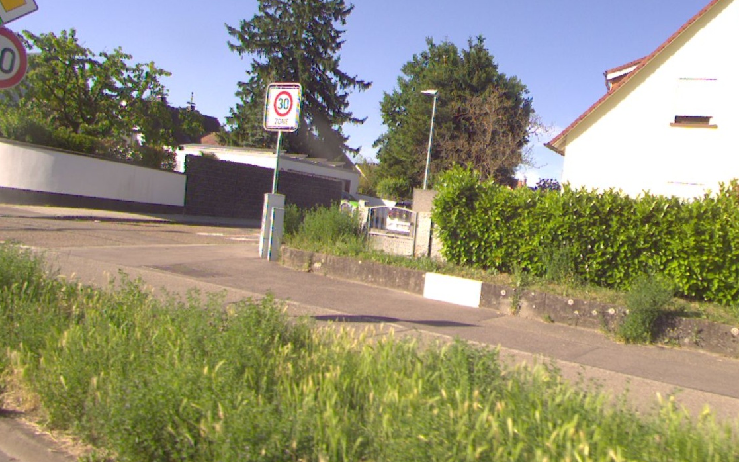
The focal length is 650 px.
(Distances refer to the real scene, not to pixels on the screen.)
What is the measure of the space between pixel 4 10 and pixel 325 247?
597 centimetres

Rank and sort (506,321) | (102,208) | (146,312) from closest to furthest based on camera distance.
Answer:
(146,312), (506,321), (102,208)

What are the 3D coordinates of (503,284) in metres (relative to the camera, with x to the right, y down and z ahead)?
(1.95, 0.75, 9.36)

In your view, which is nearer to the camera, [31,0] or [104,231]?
[31,0]

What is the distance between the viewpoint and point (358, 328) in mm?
7095

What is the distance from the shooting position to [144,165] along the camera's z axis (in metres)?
21.7

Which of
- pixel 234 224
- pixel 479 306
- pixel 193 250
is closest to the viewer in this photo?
pixel 479 306

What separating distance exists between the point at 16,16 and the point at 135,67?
49.2 feet

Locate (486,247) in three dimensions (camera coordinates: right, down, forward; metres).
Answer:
(1.84, 0.24, 10.04)

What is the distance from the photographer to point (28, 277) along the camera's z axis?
6192 mm

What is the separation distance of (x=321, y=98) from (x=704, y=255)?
2098 inches

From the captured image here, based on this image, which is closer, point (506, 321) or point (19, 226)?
point (506, 321)

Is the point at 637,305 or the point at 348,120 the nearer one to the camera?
the point at 637,305

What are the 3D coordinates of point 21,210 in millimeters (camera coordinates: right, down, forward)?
(-9149, -519, 19276)

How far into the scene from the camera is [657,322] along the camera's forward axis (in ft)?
25.0

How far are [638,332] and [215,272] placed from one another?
6.40 meters

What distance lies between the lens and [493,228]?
32.4 ft

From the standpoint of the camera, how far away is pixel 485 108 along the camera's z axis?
42.1m

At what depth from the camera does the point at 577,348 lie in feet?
23.1

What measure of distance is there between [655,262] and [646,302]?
1.17 metres

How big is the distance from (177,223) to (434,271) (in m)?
12.9

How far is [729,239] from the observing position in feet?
26.1

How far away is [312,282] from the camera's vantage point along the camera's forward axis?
10.3 meters
